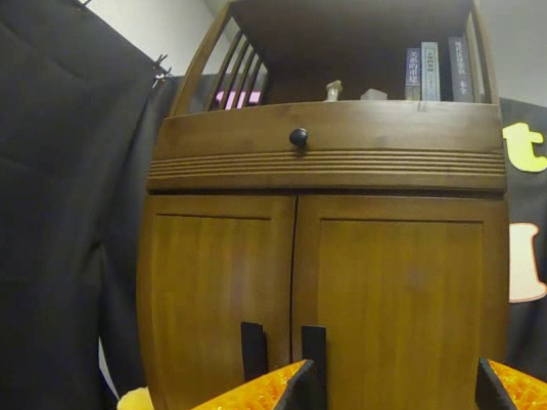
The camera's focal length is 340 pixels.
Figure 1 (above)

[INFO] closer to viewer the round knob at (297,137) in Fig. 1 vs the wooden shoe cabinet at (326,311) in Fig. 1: wooden shoe cabinet
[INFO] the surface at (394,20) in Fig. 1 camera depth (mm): 667
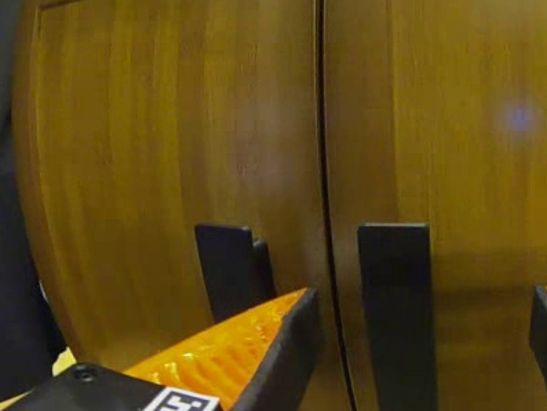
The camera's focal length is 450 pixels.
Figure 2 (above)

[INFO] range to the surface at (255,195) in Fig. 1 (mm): 466
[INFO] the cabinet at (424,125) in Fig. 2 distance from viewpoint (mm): 187
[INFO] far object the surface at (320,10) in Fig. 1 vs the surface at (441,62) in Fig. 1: surface at (320,10) in Fig. 1
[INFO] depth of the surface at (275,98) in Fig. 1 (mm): 945
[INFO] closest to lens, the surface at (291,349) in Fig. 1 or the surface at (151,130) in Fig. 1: surface at (291,349) in Fig. 1
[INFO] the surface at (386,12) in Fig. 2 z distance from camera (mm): 181
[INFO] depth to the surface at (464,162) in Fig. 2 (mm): 183
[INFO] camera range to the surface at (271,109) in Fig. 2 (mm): 218
